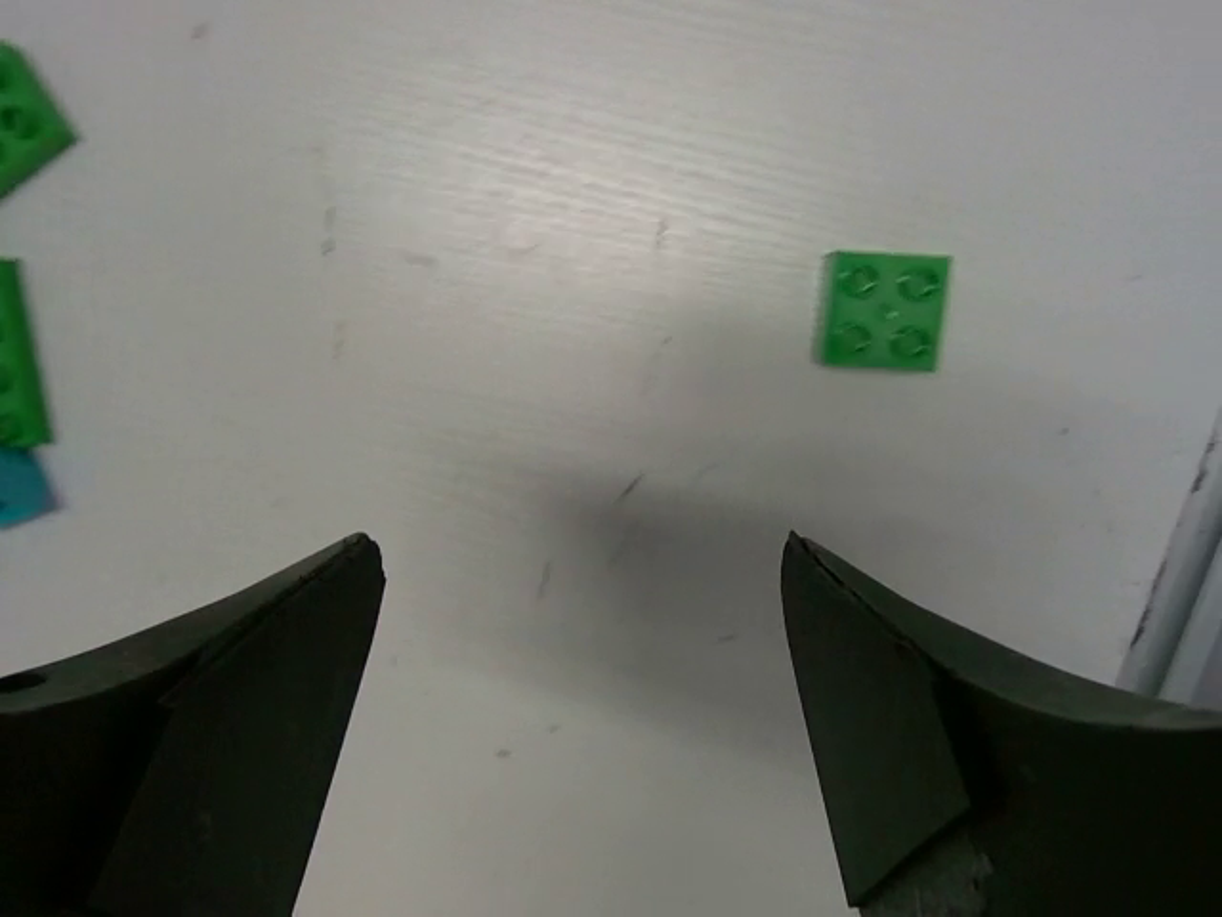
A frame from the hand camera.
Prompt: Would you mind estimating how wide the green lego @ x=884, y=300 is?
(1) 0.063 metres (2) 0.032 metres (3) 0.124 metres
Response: (2)

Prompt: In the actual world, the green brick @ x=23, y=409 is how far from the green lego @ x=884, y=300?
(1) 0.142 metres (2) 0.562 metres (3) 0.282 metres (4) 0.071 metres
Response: (3)

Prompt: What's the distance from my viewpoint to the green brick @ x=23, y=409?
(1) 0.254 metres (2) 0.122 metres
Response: (1)

